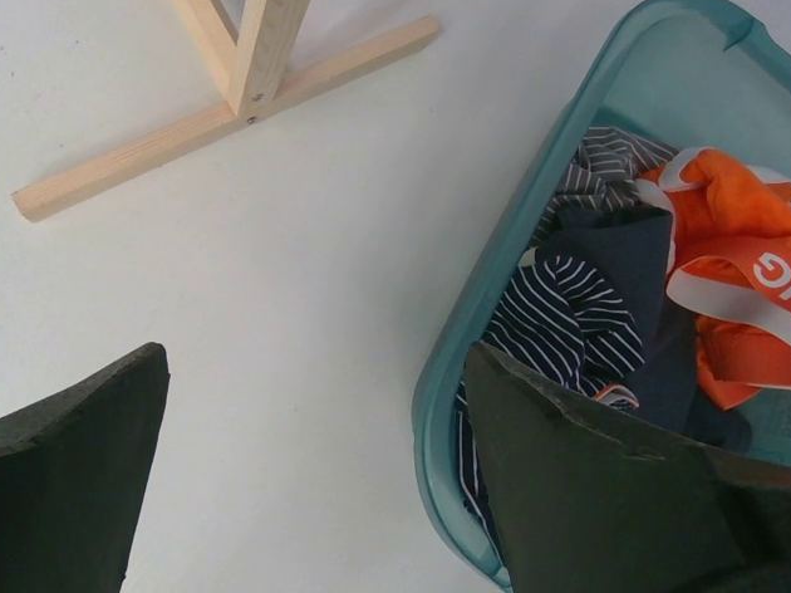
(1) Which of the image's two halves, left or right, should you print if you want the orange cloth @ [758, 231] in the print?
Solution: Right.
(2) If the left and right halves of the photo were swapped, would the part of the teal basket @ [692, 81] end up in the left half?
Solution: Yes.
